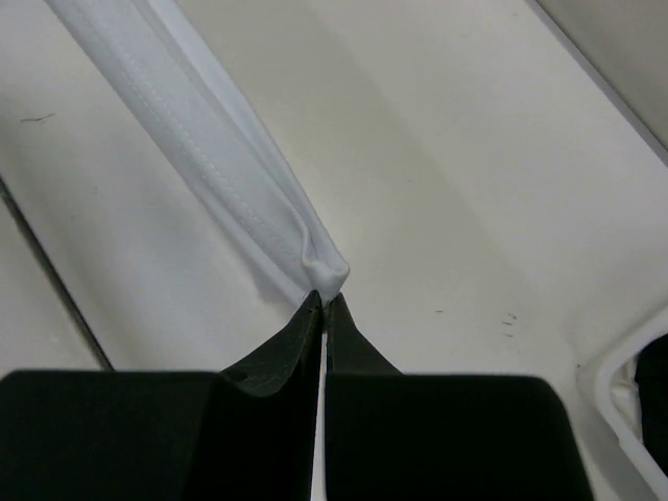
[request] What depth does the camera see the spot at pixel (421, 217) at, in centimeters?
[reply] Roughly 50.0 centimeters.
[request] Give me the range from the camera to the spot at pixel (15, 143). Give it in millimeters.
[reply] About 499 millimeters.
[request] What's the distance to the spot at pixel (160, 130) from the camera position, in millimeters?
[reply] Roughly 185 millimeters from the viewpoint.
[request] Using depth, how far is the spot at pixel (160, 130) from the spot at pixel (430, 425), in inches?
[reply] That's roughly 7.5 inches.
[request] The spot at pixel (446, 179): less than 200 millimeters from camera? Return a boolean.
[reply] False
